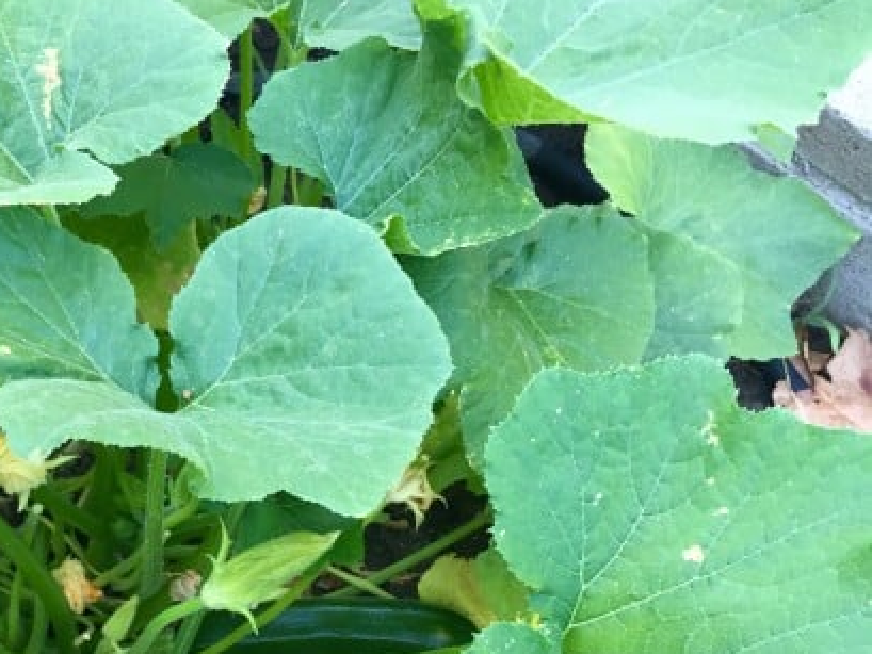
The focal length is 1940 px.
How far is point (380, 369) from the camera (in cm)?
96.6
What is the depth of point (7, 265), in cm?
98.4
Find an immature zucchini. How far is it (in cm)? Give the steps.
Position in the image: (333, 635)
Edges: (195, 648), (467, 623)
Apparent size = √((467 − 195)² + (648 − 623)²) = 273 px
Actual size ≈ 18.9 cm
Depth = focal length × actual size ÷ apparent size = 1940 × 18.9 ÷ 273 = 134.3 cm
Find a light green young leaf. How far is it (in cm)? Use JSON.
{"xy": [227, 367], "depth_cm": 98.4}
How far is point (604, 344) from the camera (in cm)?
117.0
